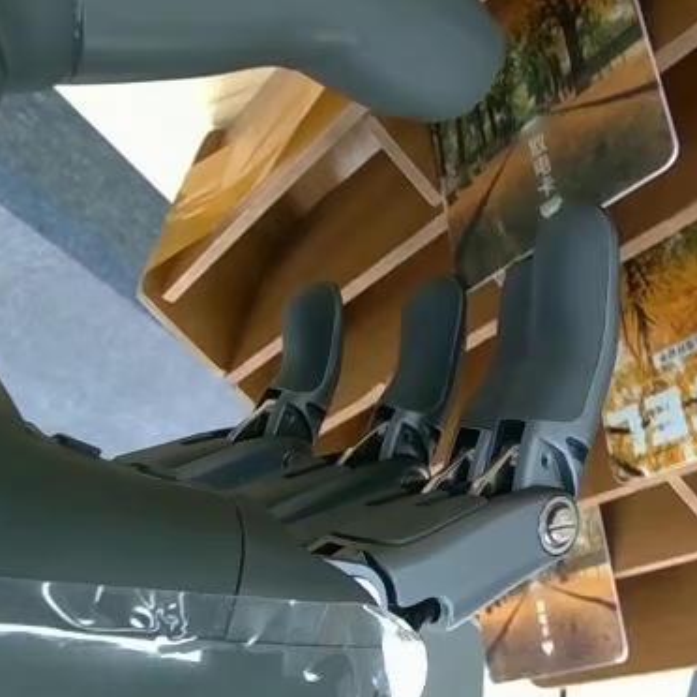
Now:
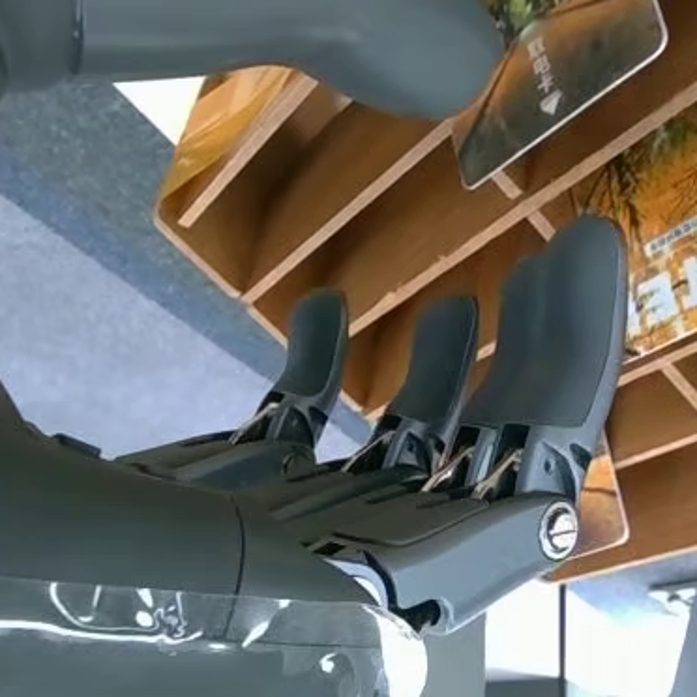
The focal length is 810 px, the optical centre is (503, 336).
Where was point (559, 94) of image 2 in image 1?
[560, 200]
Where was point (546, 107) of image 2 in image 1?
[546, 213]
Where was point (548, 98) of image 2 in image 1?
[548, 203]
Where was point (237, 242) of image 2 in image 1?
[222, 324]
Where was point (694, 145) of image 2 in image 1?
out of view
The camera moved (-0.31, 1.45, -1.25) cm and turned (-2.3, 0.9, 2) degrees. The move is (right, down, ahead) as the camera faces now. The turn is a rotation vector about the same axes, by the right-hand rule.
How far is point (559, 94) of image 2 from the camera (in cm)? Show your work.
Match in image 1: (560, 200)
Lens distortion: small
Without the rotation = (560, 200) rotated by (2.3, -0.9, -2) degrees = (542, 165)
Parallax in y = 165 - 94 = 71 px
Pixels from centre = 165 - 336 = -171 px
Depth = (focal length * move down - pixels from centre * move ahead) / parallax = (810 * 1.45 - (-171) * (-1.25)) / 71 = (1174.5 - 213.75) / 71 = 960.75 / 71 = 13.5 cm
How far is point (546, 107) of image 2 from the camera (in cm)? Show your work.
Match in image 1: (546, 213)
Lens distortion: small
Without the rotation = (546, 213) rotated by (2.3, -0.9, -2) degrees = (529, 178)
Parallax in y = 178 - 107 = 71 px
Pixels from centre = 178 - 336 = -158 px
Depth = (focal length * move down - pixels from centre * move ahead) / parallax = (810 * 1.45 - (-158) * (-1.25)) / 71 = (1174.5 - 197.5) / 71 = 977 / 71 = 13.8 cm
